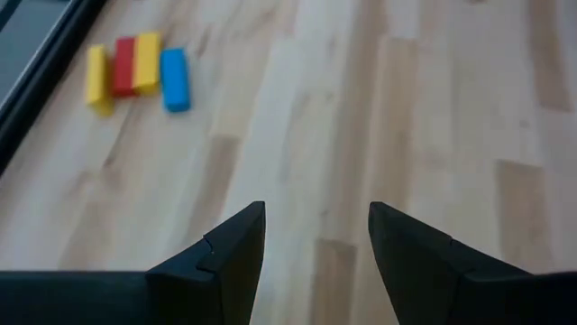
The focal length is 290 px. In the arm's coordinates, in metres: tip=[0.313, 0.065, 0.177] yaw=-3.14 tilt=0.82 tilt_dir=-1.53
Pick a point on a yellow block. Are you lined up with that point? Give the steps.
Yellow block: pixel (149, 43)
Going straight down, the gripper lands at: (311, 273)
Error right in the picture: about -0.179 m
Error up in the picture: about 0.239 m
Picture right, in the arm's axes = (cos(yaw), sin(yaw)) = (cos(-3.14), sin(-3.14)) = (-1.000, -0.002)
Picture up, in the arm's axes = (-sin(yaw), cos(yaw)) = (0.002, -1.000)
Move = error right * picture right + error up * picture up = -0.179 * (-1.000, -0.002) + 0.239 * (0.002, -1.000) = (0.179, -0.239) m
New position = tip + move = (0.313, 0.065) + (0.179, -0.239) = (0.492, -0.174) m
Distance to move = sqrt(0.179^2 + (-0.239)^2) = 0.299 m
Lined up (within 0.02 m)? 0.299 >= 0.02, so no
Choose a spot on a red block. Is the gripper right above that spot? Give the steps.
Red block: pixel (123, 90)
Going straight down, the gripper lands at: (311, 273)
Error right in the picture: about -0.200 m
Error up in the picture: about 0.181 m
Picture right, in the arm's axes = (cos(yaw), sin(yaw)) = (cos(-3.14), sin(-3.14)) = (-1.000, -0.002)
Picture up, in the arm's axes = (-sin(yaw), cos(yaw)) = (0.002, -1.000)
Move = error right * picture right + error up * picture up = -0.200 * (-1.000, -0.002) + 0.181 * (0.002, -1.000) = (0.200, -0.181) m
New position = tip + move = (0.313, 0.065) + (0.200, -0.181) = (0.513, -0.116) m
Distance to move = sqrt(0.200^2 + (-0.181)^2) = 0.270 m
Lined up (within 0.02 m)? 0.270 >= 0.02, so no
